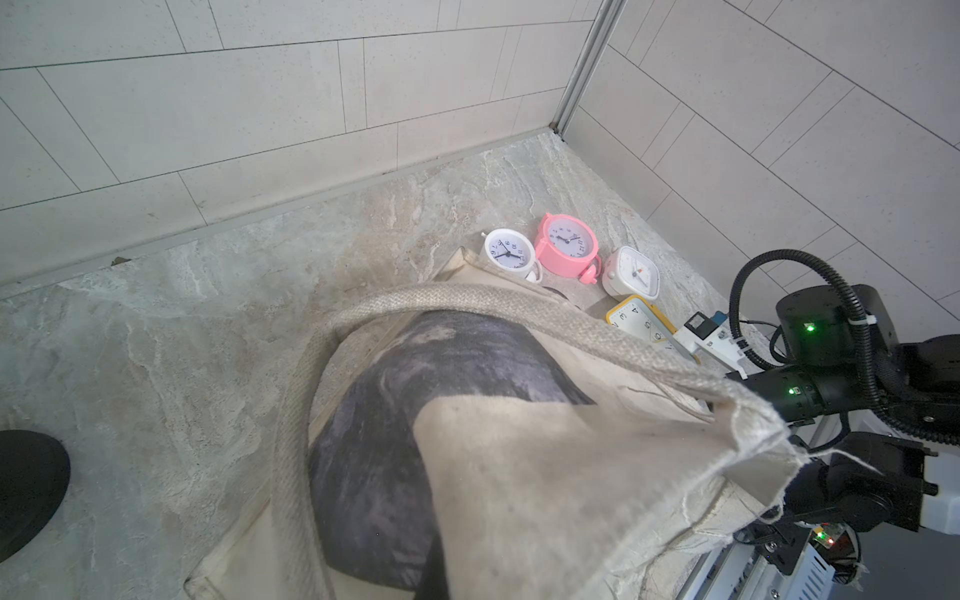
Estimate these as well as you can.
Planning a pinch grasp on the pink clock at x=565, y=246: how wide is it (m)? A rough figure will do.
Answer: Approx. 0.11 m
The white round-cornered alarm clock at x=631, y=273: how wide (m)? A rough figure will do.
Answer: Approx. 0.10 m
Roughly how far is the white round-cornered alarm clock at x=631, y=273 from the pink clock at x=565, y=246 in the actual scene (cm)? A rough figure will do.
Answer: Approx. 12 cm
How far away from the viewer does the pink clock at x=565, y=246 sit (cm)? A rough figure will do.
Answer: Approx. 59 cm
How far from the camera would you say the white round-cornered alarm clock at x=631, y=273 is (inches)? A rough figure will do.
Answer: Approx. 23 in
